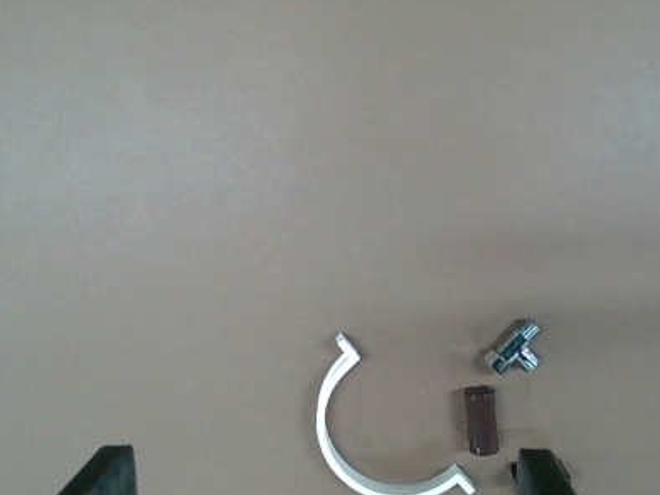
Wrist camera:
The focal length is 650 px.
Guess how far the surface at (239, 231) is from the lens.
[1] 44 centimeters
[2] 63 centimeters
-> [2] 63 centimeters
Estimate the distance between the camera and the surface at (26, 255).
[1] 64 centimeters
[2] 33 centimeters
-> [1] 64 centimeters
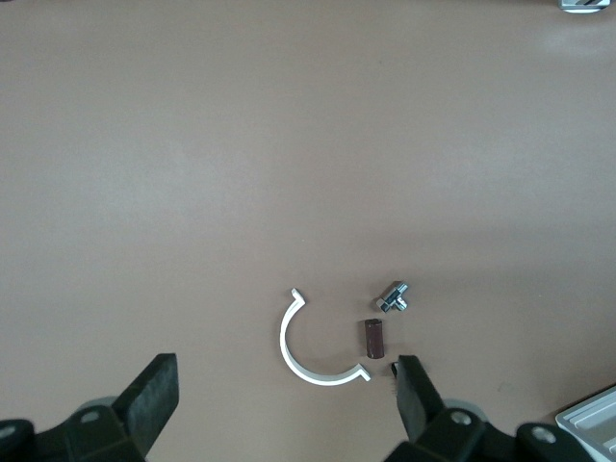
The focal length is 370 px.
Guess how far the surface at (237, 132) is from the lens.
[1] 61 centimeters
[2] 98 centimeters
[3] 252 centimeters
[4] 157 centimeters
-> [1] 61 centimeters
Estimate the distance between the camera and the surface at (542, 142).
[1] 40 centimeters
[2] 63 centimeters
[3] 25 centimeters
-> [2] 63 centimeters
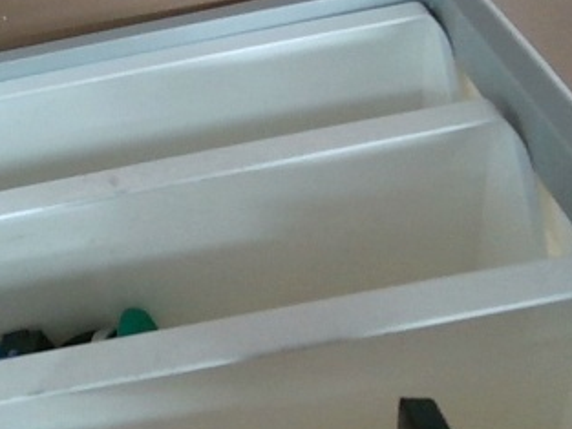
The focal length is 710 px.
Guess how far the surface at (527, 145) is from the lens.
[1] 12 centimeters
[2] 21 centimeters
[3] 7 centimeters
-> [2] 21 centimeters
Estimate the distance between the camera and the surface at (333, 205).
[1] 2 centimeters
[2] 5 centimeters
[3] 11 centimeters
[4] 23 centimeters
-> [4] 23 centimeters
